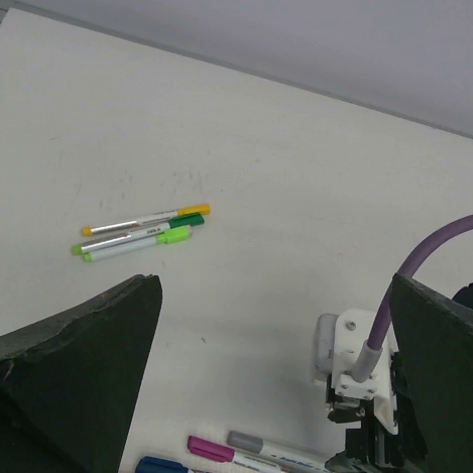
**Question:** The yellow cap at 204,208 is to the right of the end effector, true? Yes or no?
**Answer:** no

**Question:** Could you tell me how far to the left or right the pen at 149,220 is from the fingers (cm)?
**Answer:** 13.7 centimeters left

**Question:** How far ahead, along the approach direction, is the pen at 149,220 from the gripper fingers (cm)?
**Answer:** 20.4 centimeters

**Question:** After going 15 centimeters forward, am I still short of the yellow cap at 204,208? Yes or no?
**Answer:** yes

